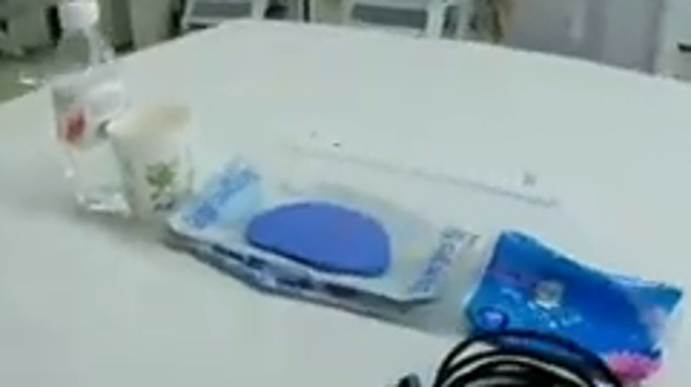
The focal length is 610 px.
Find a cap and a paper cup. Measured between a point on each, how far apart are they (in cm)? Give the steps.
Cap: at (78, 12), depth ≈ 44.2 cm
Paper cup: at (150, 136), depth ≈ 44.0 cm
Offset across the image ≈ 11.8 cm
Depth offset = 44.2 − 44.0 = 0.2 cm
Distance = √(offset across the image² + depth offset²) = √(11.8² + 0.2²) = 11.8 cm
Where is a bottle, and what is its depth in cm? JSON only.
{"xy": [87, 75], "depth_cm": 45.5}
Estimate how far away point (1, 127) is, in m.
0.73
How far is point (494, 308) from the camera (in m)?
0.35
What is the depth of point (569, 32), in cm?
143.3
